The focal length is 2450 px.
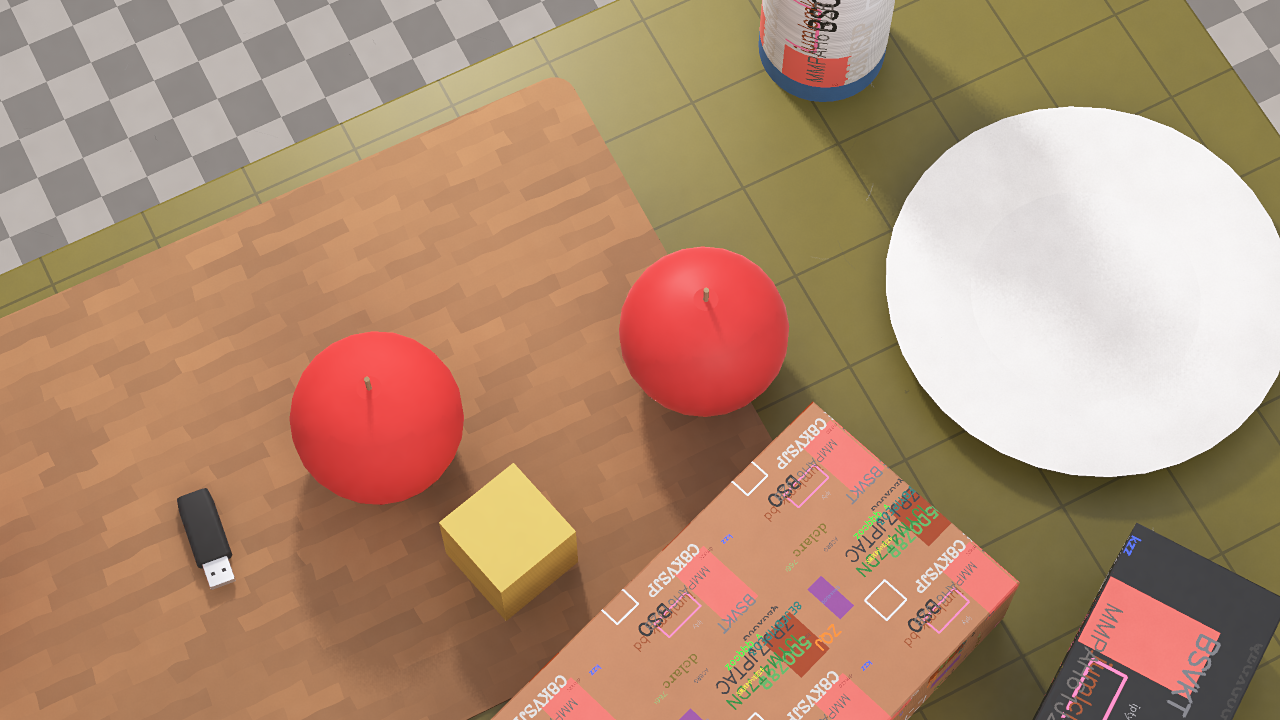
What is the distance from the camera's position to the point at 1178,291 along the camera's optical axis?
119.3 centimetres

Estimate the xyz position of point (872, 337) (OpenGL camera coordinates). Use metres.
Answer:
(0.113, 0.011, -1.188)

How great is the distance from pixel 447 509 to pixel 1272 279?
1.351 feet

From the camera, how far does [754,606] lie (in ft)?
3.533

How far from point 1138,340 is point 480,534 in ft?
1.096

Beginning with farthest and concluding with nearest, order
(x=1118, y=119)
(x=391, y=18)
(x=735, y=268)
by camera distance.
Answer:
(x=391, y=18) → (x=1118, y=119) → (x=735, y=268)

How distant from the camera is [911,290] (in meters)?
1.184

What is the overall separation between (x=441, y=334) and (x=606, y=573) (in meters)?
0.145

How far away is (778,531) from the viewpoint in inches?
42.93

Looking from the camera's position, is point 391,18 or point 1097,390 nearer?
point 1097,390

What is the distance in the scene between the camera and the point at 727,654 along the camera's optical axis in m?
1.069

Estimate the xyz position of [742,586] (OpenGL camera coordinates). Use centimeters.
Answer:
(4.5, -10.0, -108.1)

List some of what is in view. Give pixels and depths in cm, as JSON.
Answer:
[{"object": "plug", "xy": [206, 536], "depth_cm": 113.8}]

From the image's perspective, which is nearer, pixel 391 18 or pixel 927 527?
pixel 927 527

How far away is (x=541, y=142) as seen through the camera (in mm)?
1228

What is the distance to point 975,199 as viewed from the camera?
120.6 cm

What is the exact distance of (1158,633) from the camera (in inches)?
41.69

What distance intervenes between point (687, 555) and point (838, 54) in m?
0.270
